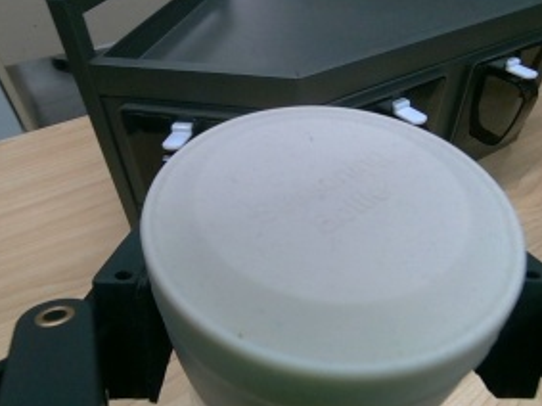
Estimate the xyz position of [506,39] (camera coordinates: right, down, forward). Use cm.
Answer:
(16.9, -11.8, 30.4)

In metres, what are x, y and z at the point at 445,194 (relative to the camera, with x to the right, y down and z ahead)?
(0.030, -0.001, 0.072)

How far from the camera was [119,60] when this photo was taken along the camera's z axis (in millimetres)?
246

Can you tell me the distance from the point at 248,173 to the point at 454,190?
36 millimetres

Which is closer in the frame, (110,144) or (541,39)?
(110,144)

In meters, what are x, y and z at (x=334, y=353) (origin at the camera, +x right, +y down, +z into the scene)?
(0.008, 0.018, 0.051)

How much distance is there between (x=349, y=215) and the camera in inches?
2.63

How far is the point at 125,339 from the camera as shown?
0.238 ft

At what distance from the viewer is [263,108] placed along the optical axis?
0.777 ft

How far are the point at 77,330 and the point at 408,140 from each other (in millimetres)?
68

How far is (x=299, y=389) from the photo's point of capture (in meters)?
0.051

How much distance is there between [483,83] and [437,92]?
51 mm

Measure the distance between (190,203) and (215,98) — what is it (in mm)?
185

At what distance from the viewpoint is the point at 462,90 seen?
307mm

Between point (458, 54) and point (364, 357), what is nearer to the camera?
point (364, 357)

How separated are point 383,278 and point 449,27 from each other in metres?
0.262

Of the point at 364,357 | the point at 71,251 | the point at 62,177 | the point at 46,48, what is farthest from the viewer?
the point at 46,48

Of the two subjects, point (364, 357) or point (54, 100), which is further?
point (54, 100)

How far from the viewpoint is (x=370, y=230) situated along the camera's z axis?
0.065 meters

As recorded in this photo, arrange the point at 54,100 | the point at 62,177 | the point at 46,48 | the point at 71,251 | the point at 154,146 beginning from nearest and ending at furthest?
the point at 154,146 → the point at 71,251 → the point at 62,177 → the point at 46,48 → the point at 54,100

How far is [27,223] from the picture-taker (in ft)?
1.157

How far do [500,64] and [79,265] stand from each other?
1.130ft

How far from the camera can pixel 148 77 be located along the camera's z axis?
242mm
